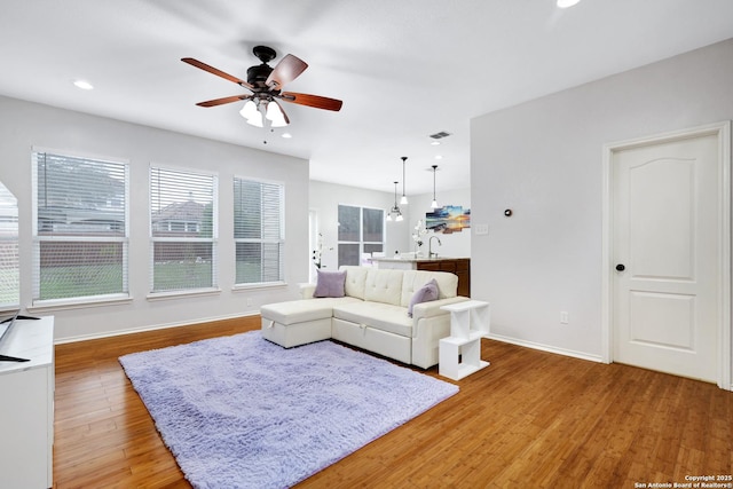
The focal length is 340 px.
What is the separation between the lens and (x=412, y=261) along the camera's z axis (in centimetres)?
566

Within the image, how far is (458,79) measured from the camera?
323 cm

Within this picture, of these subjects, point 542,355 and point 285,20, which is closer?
point 285,20

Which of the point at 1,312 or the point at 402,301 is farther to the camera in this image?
the point at 402,301

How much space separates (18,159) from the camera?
12.1ft

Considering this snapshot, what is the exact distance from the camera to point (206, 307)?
505 centimetres

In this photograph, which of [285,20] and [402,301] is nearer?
[285,20]

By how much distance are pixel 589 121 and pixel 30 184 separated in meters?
5.97

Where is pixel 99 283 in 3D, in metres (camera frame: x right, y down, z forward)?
(-3.32, 0.48, 4.19)

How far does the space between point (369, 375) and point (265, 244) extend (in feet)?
11.7

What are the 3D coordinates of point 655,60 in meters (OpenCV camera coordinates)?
(2.52, -1.61, 2.94)

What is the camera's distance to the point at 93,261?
4148 millimetres

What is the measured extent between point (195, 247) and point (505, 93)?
4538 millimetres

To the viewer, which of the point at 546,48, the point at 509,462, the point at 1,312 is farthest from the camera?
the point at 546,48

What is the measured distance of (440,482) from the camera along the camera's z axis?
1.65m

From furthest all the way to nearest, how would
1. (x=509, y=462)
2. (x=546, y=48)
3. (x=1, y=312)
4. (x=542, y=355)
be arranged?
(x=542, y=355) → (x=546, y=48) → (x=1, y=312) → (x=509, y=462)

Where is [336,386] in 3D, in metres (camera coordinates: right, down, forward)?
(-0.24, 1.13, 2.69)

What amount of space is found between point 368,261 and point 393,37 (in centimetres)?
504

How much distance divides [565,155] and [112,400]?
15.1 ft

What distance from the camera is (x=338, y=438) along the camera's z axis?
6.51ft

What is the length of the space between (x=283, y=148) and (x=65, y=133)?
270 cm

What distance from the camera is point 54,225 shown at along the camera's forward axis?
12.8ft

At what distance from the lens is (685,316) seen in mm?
2914
